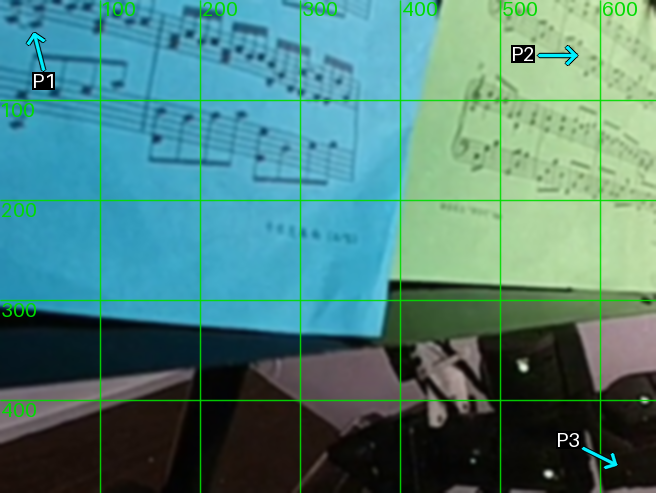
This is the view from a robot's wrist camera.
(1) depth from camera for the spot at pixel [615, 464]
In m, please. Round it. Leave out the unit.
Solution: 0.42
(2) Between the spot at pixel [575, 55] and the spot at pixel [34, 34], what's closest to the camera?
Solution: spot at pixel [34, 34]
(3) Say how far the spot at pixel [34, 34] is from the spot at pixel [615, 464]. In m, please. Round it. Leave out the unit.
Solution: 0.43
